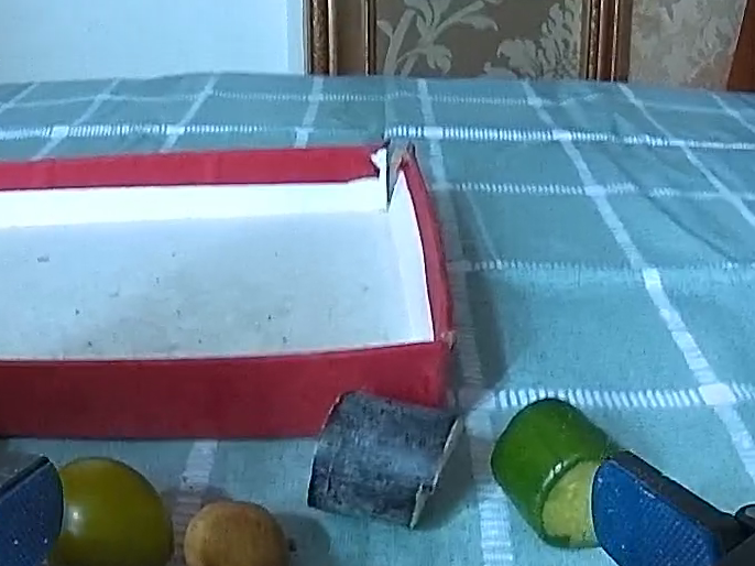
1. For a person facing the camera, which one is on their right, the green cucumber chunk @ x=553, y=469 or the dark cut stalk @ x=384, y=471? Return JSON.
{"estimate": "the dark cut stalk"}
2. Once the picture is given a quarter turn to the left, is the green cucumber chunk @ x=553, y=469 positioned lower or higher than the small brown fruit @ x=236, y=546? Return JSON.
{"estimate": "higher"}
3. If the small brown fruit @ x=236, y=546 were exchanged with the dark cut stalk @ x=384, y=471, would the small brown fruit @ x=236, y=546 have to travel rightward in the camera's view? Return JSON.
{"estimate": "yes"}
4. Would the part of the red tray @ x=52, y=392 be in the half of this photo touching the neighbouring image if the neighbour went on the left? Return JSON.
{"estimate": "yes"}
